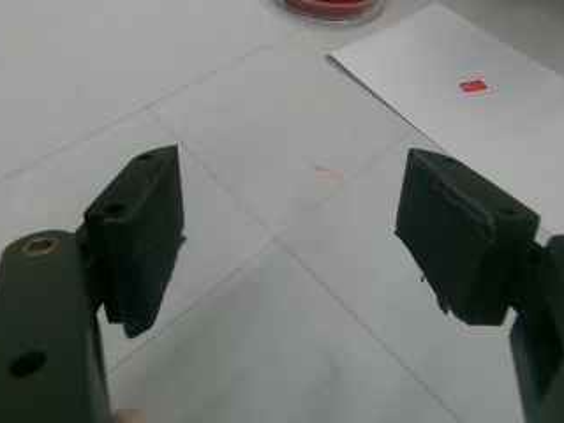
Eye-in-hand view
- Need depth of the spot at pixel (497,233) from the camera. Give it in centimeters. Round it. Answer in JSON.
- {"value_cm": 8}
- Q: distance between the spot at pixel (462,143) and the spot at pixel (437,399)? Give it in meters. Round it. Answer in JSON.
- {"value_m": 0.12}
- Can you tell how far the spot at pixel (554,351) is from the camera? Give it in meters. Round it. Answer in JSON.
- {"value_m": 0.06}
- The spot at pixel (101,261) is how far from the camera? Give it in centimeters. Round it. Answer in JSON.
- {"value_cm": 8}
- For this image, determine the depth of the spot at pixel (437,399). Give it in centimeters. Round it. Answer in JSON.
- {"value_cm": 13}
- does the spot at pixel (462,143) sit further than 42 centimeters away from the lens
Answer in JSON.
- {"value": false}
